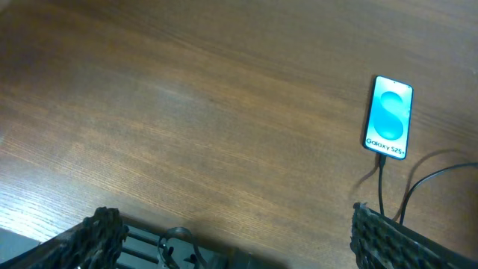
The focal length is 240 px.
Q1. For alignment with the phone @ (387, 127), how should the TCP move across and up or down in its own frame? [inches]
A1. Right by 10.5 in; down by 4.2 in.

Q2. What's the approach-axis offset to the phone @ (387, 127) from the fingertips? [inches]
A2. Approximately 12.8 in.

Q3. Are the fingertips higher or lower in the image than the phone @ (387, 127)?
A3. Lower.

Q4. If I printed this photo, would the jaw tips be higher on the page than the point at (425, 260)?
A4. Yes.

